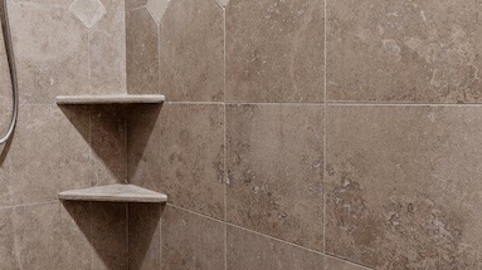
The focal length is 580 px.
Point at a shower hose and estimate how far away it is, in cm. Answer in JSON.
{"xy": [5, 28], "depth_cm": 143.4}
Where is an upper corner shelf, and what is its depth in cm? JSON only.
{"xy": [111, 99], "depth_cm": 150.0}
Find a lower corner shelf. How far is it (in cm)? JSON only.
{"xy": [113, 195], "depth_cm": 149.9}
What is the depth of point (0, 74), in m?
1.47
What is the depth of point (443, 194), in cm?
88.2
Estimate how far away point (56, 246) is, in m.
1.57
